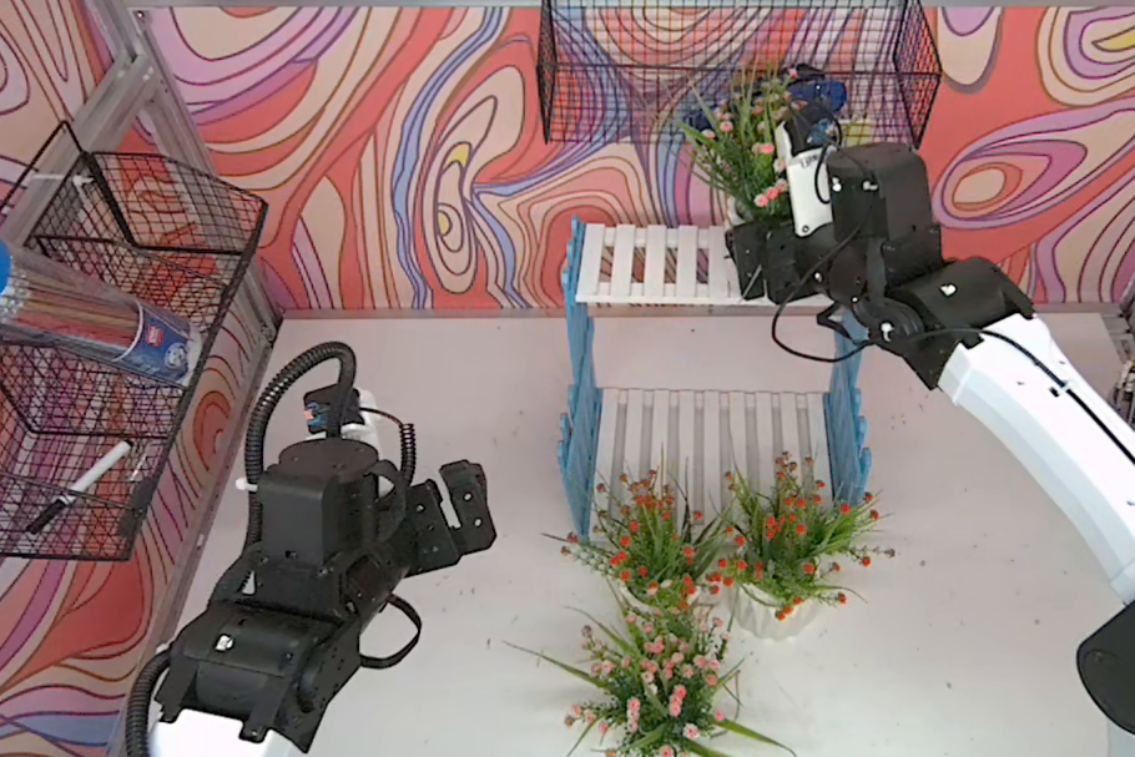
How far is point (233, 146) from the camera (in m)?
1.059
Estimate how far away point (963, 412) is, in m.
0.595
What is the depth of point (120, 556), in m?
0.699
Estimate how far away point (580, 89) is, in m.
1.024
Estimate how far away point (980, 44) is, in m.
0.984
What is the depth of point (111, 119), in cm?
87.3
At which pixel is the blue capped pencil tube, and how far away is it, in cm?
(38, 301), 66.3 cm
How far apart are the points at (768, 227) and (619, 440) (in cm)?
41.4
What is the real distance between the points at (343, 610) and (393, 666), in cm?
5.6
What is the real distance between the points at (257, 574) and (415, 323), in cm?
77.0
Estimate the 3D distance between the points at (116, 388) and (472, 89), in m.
0.499
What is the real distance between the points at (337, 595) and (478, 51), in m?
0.673
